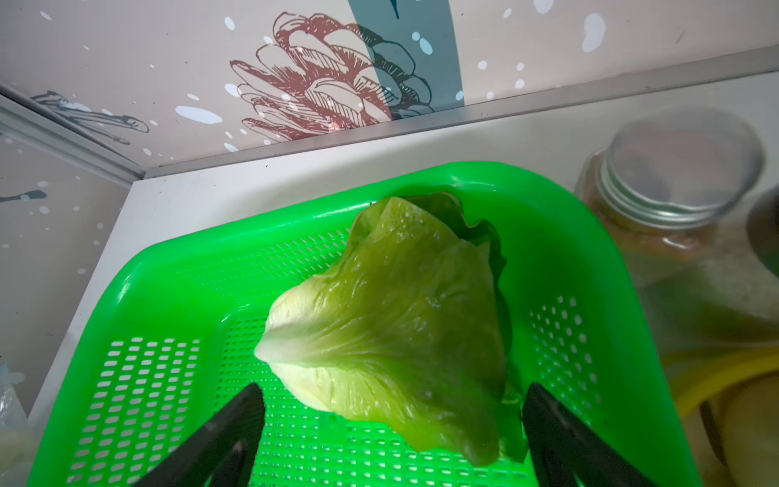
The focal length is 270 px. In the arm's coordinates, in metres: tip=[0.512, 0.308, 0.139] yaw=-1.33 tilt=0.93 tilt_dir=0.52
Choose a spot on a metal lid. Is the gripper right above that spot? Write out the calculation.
Metal lid: at (675, 180)
Going straight down, the gripper lands at: (411, 392)
Gap right in the picture ≈ 0.105 m
Gap up in the picture ≈ 0.066 m
Picture right, in the arm's axes = (cos(yaw), sin(yaw)) = (cos(-1.33), sin(-1.33)) = (0.238, -0.971)
Picture up, in the arm's axes = (-sin(yaw), cos(yaw)) = (0.971, 0.238)
Move = gap right × picture right + gap up × picture up = 0.105 × (0.238, -0.971) + 0.066 × (0.971, 0.238) = (0.089, -0.086) m
Target = tip + move = (0.512, 0.308) + (0.089, -0.086) = (0.601, 0.222) m
Distance to move = √(0.089² + (-0.086)²) = 0.124 m
Lined up (within 0.02 m)? 0.124 ≥ 0.02, so no
